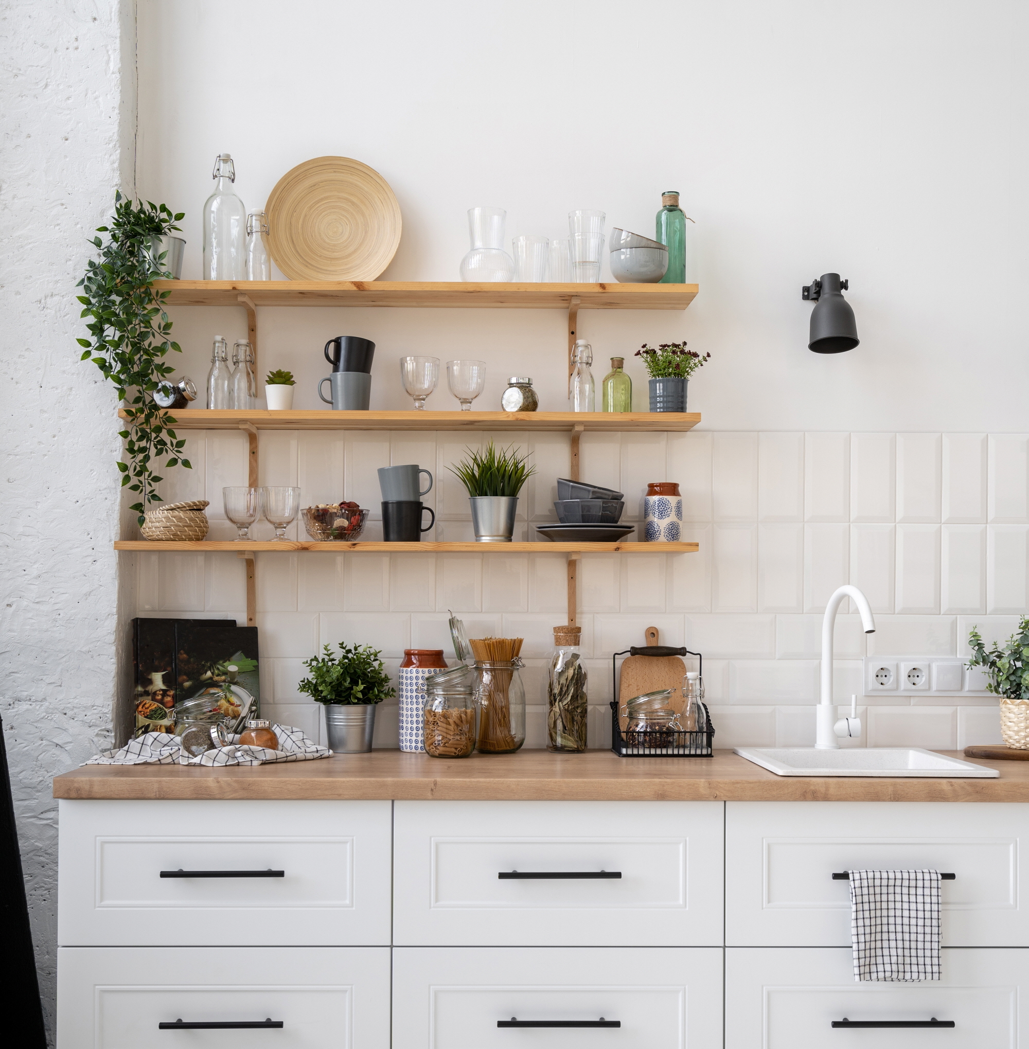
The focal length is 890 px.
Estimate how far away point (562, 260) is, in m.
2.314
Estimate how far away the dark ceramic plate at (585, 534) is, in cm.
215.2
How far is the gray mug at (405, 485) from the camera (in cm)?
214.8
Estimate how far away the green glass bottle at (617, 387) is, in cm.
221.9
